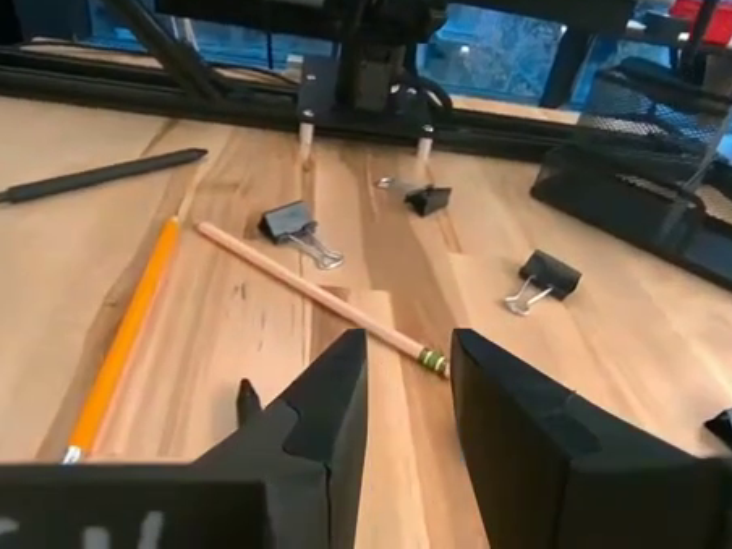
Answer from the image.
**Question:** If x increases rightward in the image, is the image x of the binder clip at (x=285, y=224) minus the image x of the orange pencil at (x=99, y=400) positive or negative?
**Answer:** positive

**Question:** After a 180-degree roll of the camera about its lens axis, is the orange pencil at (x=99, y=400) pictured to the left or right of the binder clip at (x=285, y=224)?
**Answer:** right

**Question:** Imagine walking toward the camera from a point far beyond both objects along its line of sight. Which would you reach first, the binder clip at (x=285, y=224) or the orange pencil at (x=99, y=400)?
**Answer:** the binder clip

